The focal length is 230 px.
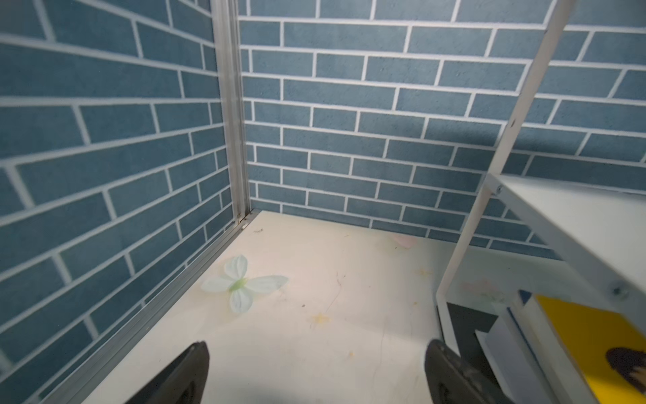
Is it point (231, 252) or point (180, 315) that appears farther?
point (231, 252)

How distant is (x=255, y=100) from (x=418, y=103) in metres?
0.30

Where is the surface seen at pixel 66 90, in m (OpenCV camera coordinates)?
(-0.240, -0.114, 0.218)

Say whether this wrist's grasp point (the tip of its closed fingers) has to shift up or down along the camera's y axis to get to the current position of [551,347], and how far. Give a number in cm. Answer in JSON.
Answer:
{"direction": "down", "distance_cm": 4.4}

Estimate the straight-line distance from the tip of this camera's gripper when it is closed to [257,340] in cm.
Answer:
18.9

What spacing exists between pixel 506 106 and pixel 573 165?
160 mm

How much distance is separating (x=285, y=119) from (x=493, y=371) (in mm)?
461

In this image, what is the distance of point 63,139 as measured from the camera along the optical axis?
0.726 feet

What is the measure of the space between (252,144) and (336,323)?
368 millimetres

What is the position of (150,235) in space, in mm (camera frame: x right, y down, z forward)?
(-245, 26, 336)

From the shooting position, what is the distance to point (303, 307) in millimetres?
298

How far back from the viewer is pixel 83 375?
0.22 m

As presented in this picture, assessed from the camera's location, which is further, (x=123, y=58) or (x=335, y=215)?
(x=335, y=215)

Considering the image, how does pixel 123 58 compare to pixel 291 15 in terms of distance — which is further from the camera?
pixel 291 15

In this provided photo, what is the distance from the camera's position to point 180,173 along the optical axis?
0.37m

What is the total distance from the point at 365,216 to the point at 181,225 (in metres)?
0.36

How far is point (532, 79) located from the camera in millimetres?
201

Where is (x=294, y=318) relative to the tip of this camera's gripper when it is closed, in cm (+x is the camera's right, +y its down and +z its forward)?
(-2.6, 7.0, 18.8)

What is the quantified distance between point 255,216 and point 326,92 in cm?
28.2

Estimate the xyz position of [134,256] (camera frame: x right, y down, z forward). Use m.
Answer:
(-0.254, 0.053, 0.316)

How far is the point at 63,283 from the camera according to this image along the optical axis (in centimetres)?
24.1

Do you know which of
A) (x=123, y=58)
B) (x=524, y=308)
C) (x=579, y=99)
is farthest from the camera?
(x=579, y=99)

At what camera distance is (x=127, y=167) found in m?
0.29

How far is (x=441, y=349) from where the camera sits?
8.0 centimetres

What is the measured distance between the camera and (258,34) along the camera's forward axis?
0.39m

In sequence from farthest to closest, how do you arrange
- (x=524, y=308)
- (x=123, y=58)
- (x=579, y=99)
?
1. (x=579, y=99)
2. (x=123, y=58)
3. (x=524, y=308)

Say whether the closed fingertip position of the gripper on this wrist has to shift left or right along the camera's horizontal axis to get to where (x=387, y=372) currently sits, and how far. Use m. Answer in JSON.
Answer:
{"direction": "right", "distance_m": 0.075}
